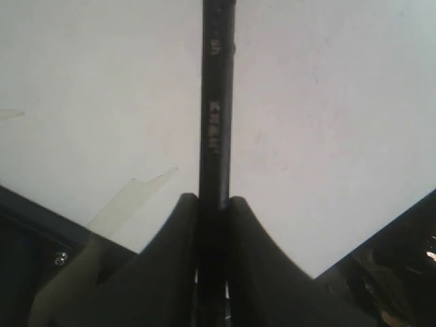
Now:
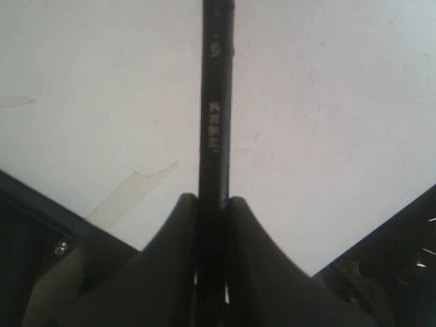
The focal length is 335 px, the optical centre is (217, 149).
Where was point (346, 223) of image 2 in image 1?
[355, 221]
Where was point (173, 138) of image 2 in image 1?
[170, 143]
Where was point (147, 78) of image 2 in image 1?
[140, 82]
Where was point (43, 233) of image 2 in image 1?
[42, 244]
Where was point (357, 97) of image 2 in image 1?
[364, 91]
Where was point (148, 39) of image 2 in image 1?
[138, 41]
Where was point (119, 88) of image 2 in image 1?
[111, 94]
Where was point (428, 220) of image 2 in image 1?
out of view
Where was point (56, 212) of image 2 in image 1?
[55, 222]
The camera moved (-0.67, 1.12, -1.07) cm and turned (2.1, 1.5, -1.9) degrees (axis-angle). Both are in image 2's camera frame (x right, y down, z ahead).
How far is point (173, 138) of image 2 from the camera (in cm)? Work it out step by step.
Match in image 1: (170, 143)
Lens distortion: small
With the camera's turn undone = (170, 143) rotated by (-2.1, -1.5, 1.9) degrees = (161, 154)
Disparity in y = 154 - 138 = 16 px
Pixels from centre = 154 - 149 = 5 px
Depth = (focal length * move down - pixels from centre * move ahead) / disparity = (335 * 1.12 - 5 * (-1.07)) / 16 = (375.2 - (-5.35)) / 16 = 380.55 / 16 = 23.8 cm
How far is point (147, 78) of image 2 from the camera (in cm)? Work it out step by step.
Match in image 1: (140, 82)
Lens distortion: small
With the camera's turn undone = (140, 82) rotated by (-2.1, -1.5, 1.9) degrees = (133, 92)
Disparity in x = 133 - 147 = -14 px
Pixels from centre = 133 - 217 = -84 px
Depth = (focal length * move right - pixels from centre * move ahead) / disparity = (335 * (-0.67) - (-84) * (-1.07)) / (-14) = (-224.45 - 89.88) / (-14) = -314.33 / (-14) = 22.5 cm
